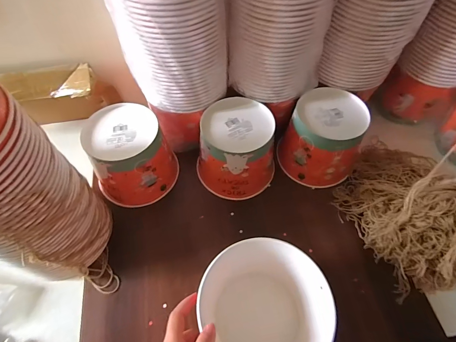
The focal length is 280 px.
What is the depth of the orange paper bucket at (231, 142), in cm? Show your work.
Opposite edges: (235, 96), (235, 200)
Physical size: about 20.3 cm
Size in pixels = 200 - 96 = 104 px
Distance = focal length * physical size / size in pixels = 280 * 20.3 / 104 = 54.7 cm
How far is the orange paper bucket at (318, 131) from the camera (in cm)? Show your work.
Opposite edges: (342, 90), (303, 185)
Physical size: about 20.8 cm
Size in pixels = sqrt((342 - 303)^2 + (185 - 90)^2) = 103 px
Distance = focal length * physical size / size in pixels = 280 * 20.8 / 103 = 56.5 cm
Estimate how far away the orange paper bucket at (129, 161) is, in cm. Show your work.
Opposite edges: (105, 106), (153, 203)
Physical size: about 20.6 cm
Size in pixels = sqrt((153 - 105)^2 + (203 - 106)^2) = 108 px
Distance = focal length * physical size / size in pixels = 280 * 20.6 / 108 = 53.4 cm
